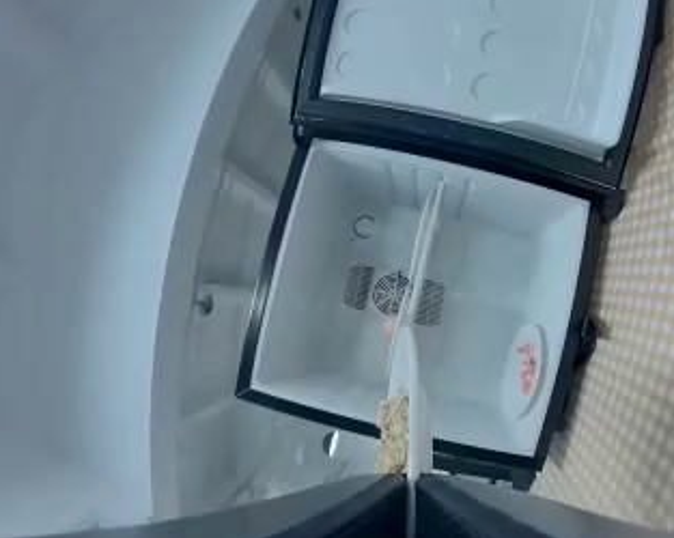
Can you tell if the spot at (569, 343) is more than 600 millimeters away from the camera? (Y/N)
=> N
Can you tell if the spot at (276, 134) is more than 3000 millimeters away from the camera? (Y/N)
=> Y
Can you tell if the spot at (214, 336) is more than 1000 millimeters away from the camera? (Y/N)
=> Y
